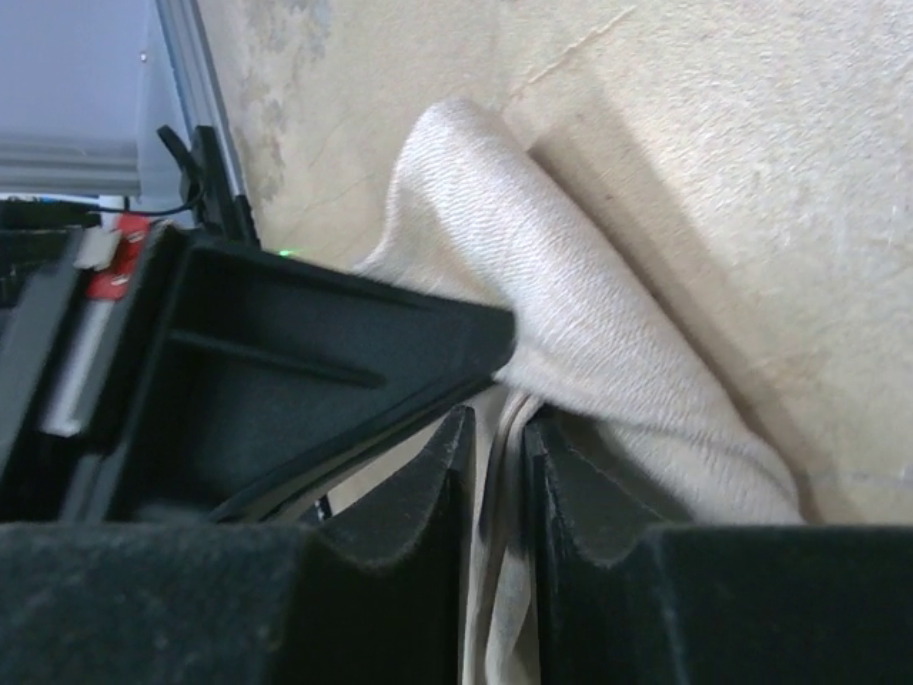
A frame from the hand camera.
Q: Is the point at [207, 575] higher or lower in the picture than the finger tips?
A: Lower.
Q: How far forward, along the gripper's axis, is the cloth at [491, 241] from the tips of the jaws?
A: About 23 millimetres.
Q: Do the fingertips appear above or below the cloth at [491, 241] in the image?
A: Below.
